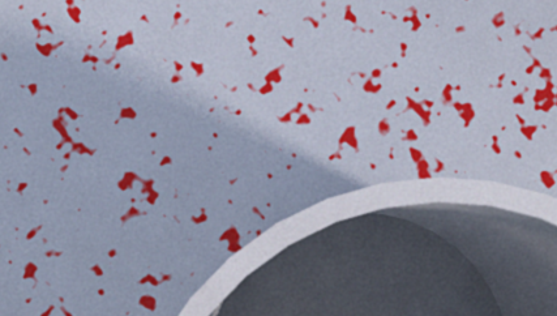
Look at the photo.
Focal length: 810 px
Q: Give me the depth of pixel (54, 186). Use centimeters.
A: 20.0 cm
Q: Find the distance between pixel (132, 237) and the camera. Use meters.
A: 0.200 m
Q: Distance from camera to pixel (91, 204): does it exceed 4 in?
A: yes
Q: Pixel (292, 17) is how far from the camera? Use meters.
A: 0.204 m
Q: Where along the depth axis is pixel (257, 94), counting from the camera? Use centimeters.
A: 20.2 cm
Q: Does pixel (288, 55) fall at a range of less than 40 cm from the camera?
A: yes
